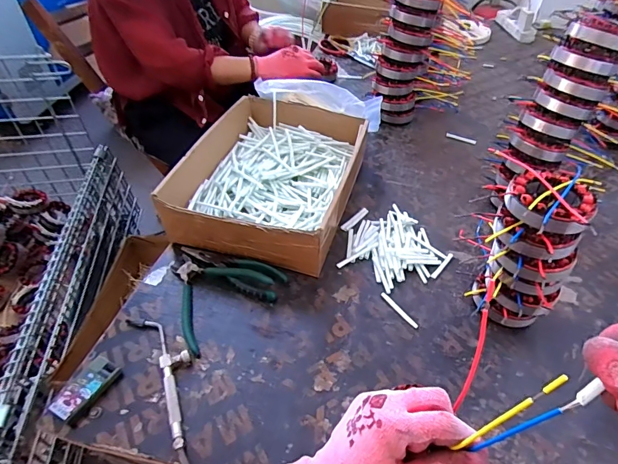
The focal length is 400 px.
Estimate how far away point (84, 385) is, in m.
0.430
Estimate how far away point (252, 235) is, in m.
0.610
